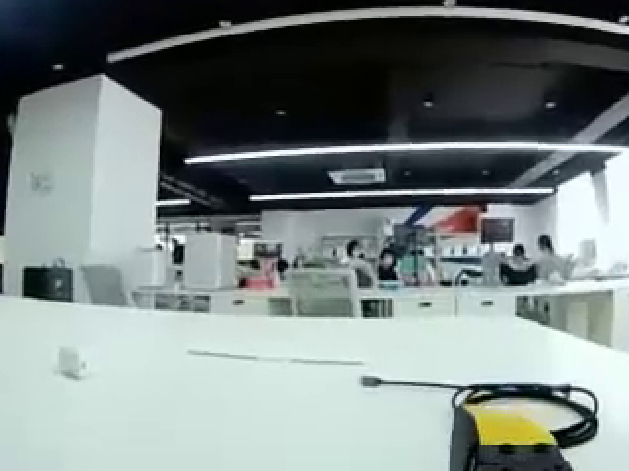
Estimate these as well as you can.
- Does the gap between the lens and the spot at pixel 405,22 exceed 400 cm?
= no
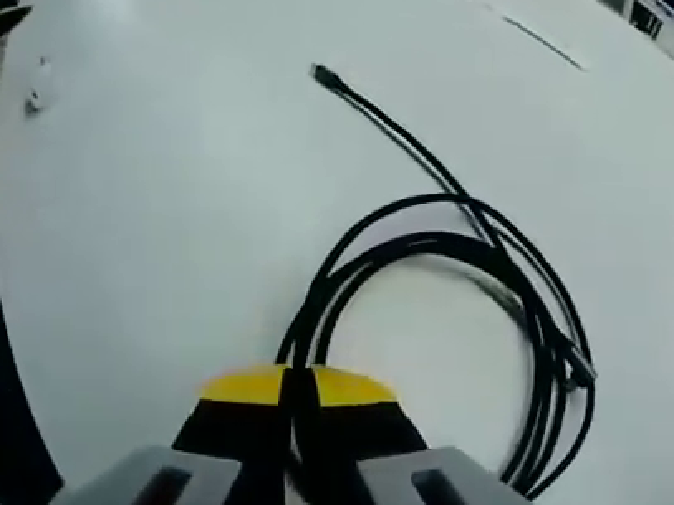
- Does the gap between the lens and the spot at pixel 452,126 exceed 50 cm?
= no
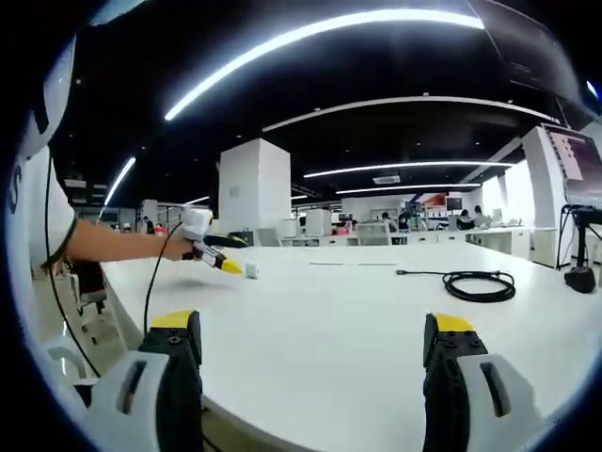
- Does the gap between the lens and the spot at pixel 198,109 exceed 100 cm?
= yes
